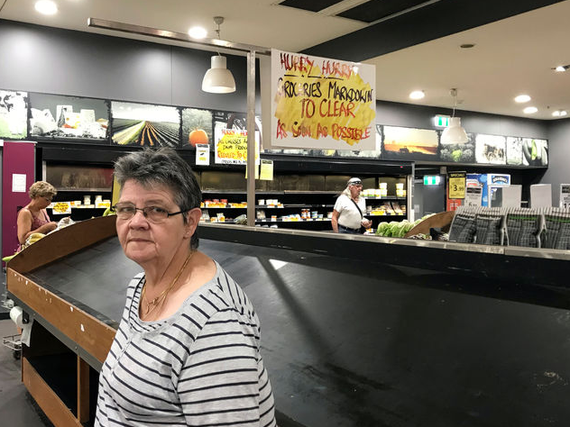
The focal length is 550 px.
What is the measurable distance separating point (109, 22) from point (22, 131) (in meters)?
4.66

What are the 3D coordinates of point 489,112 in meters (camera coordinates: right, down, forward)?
(4.54, -2.26, 12.45)

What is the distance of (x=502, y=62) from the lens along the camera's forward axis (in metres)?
7.74

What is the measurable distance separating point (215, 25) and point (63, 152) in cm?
250

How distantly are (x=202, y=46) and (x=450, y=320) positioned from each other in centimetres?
723

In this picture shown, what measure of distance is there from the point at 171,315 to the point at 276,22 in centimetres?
628

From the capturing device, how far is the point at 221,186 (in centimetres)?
860

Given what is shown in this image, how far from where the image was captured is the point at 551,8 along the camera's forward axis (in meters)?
5.39

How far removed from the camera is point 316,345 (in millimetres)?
1725

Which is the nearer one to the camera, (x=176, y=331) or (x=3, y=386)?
(x=176, y=331)

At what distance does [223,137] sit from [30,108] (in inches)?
108

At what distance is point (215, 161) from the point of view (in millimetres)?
8191

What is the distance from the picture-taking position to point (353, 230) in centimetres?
753

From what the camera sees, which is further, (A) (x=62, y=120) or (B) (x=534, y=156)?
(B) (x=534, y=156)

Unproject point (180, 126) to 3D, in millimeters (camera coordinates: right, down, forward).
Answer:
(-1522, -1271, 7979)

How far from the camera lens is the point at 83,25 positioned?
23.1 feet

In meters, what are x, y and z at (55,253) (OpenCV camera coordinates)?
(-1.67, 0.29, 3.95)

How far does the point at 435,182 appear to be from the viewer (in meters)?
12.6

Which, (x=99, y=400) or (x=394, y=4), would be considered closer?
(x=99, y=400)

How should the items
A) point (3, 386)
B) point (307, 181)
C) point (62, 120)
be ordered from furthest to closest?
point (307, 181) > point (62, 120) > point (3, 386)

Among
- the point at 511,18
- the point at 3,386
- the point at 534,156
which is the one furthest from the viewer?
the point at 534,156

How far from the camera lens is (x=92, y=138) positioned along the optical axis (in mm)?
7231

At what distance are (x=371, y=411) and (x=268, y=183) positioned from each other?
7898 millimetres
